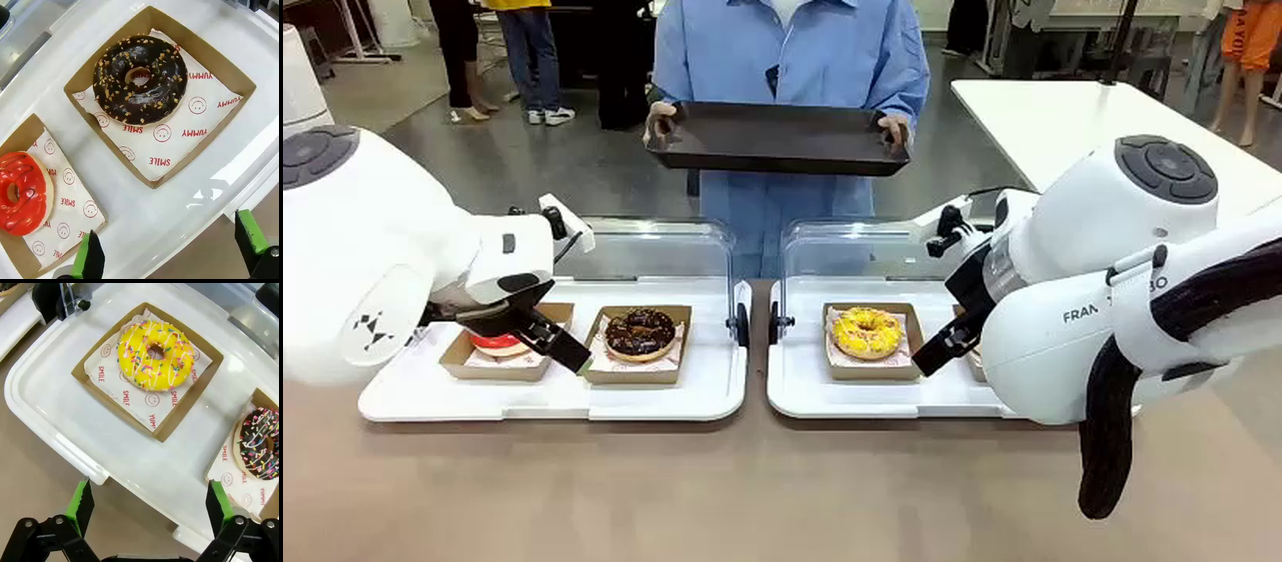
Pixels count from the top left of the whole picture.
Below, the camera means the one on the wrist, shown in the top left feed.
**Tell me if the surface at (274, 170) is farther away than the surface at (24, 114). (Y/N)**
N

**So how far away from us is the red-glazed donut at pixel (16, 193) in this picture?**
10.0 in

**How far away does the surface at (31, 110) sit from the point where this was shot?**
11.3 in

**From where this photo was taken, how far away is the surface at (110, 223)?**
9.7 in

